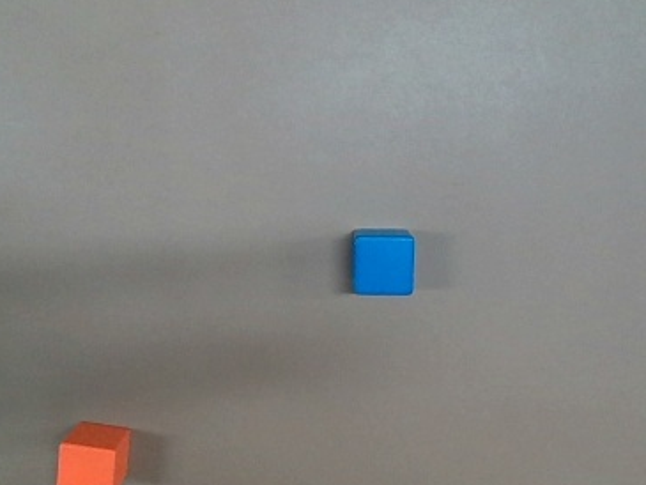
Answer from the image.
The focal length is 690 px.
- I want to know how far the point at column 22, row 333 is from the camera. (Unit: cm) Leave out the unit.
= 63.1
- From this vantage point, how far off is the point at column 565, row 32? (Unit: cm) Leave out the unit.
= 58.2
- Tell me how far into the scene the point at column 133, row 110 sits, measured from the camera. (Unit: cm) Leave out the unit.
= 60.0
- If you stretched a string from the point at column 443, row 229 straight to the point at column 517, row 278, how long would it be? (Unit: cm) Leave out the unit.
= 8.2
